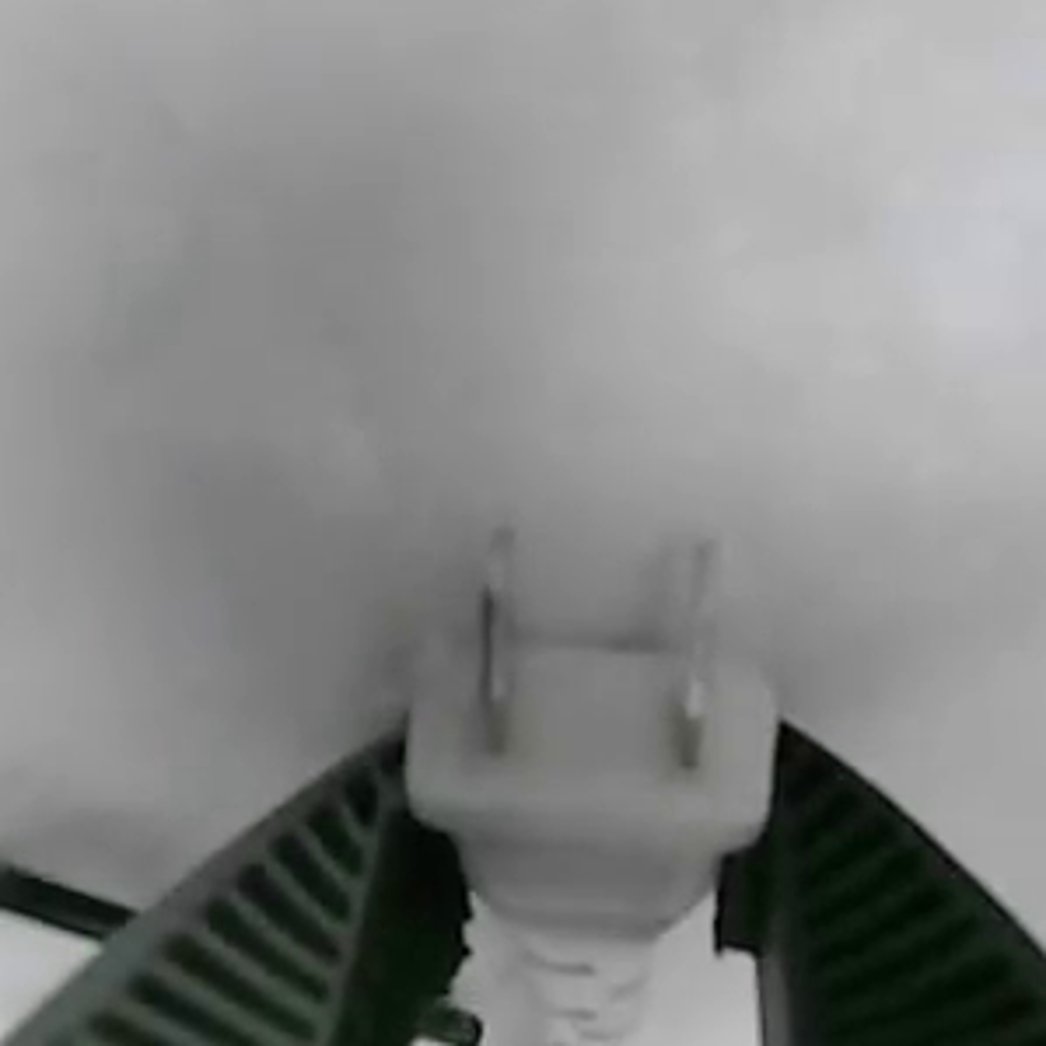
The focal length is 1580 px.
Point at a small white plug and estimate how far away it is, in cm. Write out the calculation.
Pixel: (589, 774)
Edge pixels: (412, 789), (768, 807)
Size in pixels = sqrt((768 - 412)^2 + (807 - 789)^2) = 356 px
True size: about 2.4 cm
Distance from the camera = focal length * true size / size in pixels = 1580 * 2.4 / 356 = 10.7 cm
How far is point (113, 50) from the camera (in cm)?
7.2
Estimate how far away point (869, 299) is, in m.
0.090
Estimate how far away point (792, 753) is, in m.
0.117
